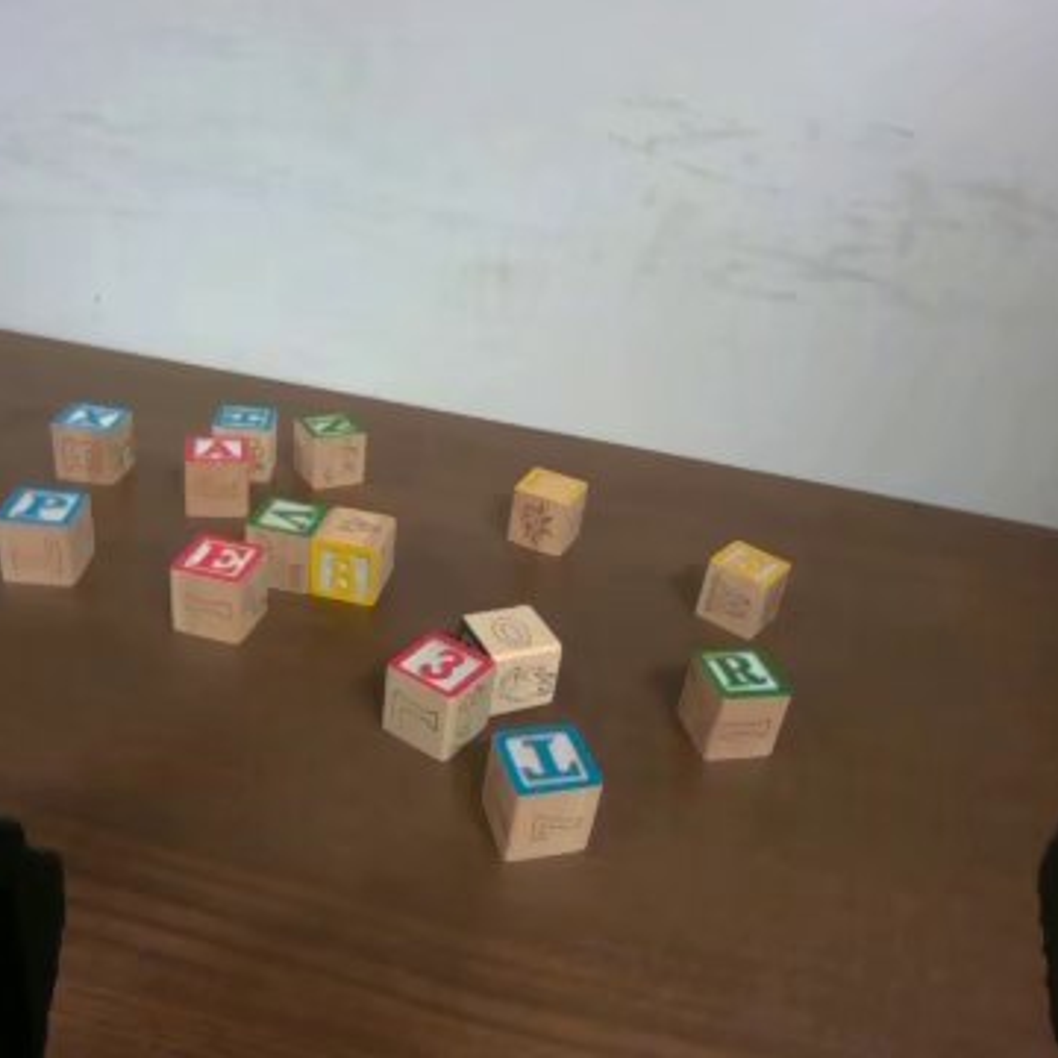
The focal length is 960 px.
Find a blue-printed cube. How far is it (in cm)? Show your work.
Location: (39, 527)
Edge pixels: (44, 489), (44, 583)
Size in pixels = 583 - 489 = 94 px
Actual size ~ 4.1 cm
Depth = focal length * actual size / size in pixels = 960 * 4.1 / 94 = 41.9 cm
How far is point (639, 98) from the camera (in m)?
0.53
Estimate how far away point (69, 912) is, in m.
0.28
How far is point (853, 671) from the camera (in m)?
0.44
